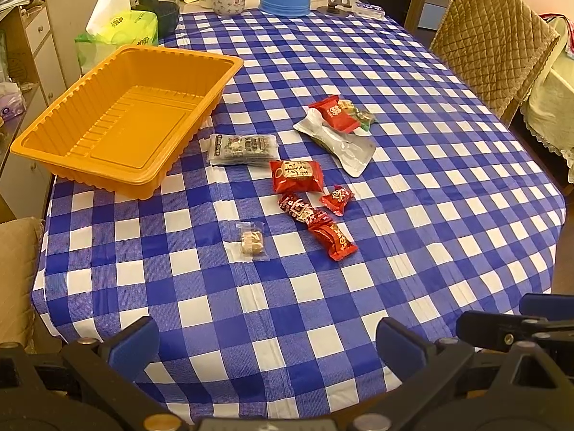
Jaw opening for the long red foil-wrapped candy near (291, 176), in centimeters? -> About 3.6 cm across.
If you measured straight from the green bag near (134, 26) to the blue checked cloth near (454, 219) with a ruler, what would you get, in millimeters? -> Approximately 606 mm.
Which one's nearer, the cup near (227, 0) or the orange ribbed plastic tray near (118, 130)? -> That's the orange ribbed plastic tray.
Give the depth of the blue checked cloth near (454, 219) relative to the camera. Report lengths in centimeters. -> Maybe 41.4 cm.
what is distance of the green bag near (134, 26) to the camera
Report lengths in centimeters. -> Somewhere near 53.2 cm.
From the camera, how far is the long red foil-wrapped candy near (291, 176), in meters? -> It's 0.390 m away.
